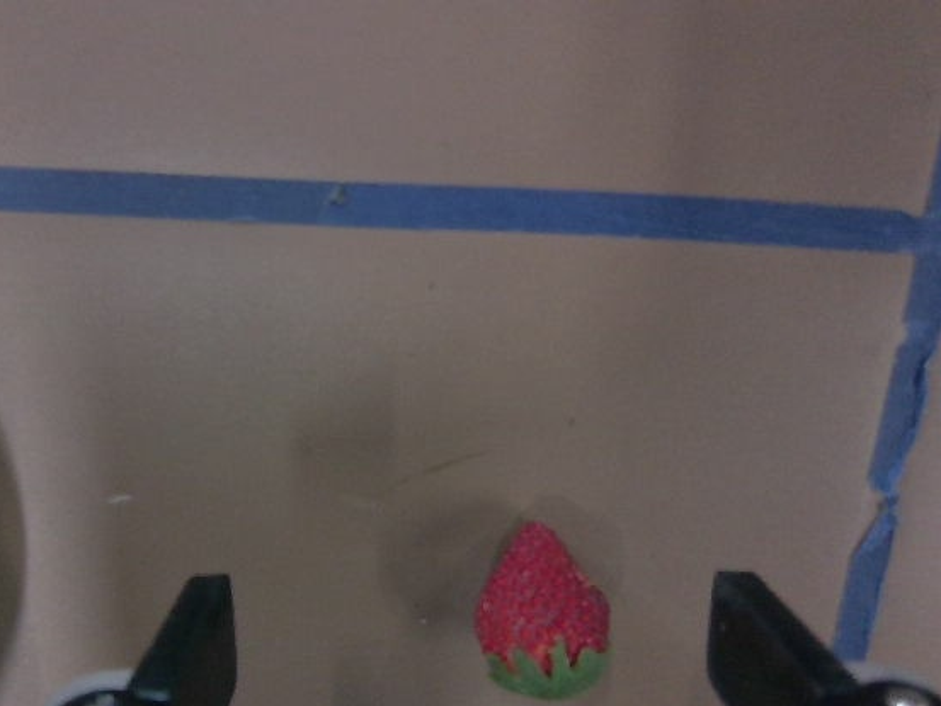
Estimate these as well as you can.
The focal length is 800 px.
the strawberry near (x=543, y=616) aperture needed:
0.031 metres.
